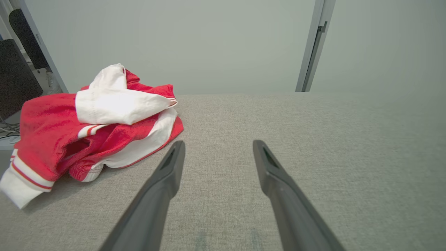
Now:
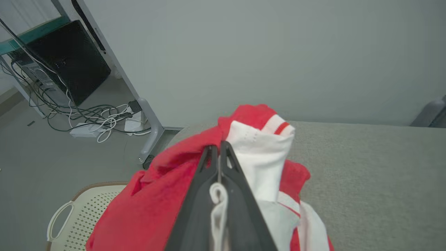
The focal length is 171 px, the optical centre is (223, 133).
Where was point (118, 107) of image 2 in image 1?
hidden
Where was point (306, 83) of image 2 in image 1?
[212, 84]
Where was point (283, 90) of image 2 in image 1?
[199, 91]
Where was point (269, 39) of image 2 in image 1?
[182, 52]
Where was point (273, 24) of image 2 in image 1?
[183, 42]
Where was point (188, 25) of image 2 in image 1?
[123, 38]
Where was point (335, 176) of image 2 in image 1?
[200, 104]
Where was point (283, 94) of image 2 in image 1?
[199, 94]
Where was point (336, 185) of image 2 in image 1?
[199, 106]
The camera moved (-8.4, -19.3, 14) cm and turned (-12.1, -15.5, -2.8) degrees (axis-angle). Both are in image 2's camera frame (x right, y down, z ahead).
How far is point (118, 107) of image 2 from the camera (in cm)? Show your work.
Match in image 1: hidden, so can't triangulate
Depth ≈ 117.3 cm
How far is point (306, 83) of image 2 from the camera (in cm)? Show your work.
Match in image 1: (212, 84)
Lens distortion: small
Corrected for the turn = (212, 84) rotated by (12.1, 15.5, 2.8) degrees = (264, 41)
Disparity in x = 264 - 306 = -42 px
Pixels from centre = 264 - 223 = 41 px
Depth = (focal length * move right - pixels from centre * move ahead) / disparity = (171 * (-8.4) - 41 * 14) / (-42) = (-1436.4 - 574) / (-42) = -2010.4 / (-42) = 47.9 cm
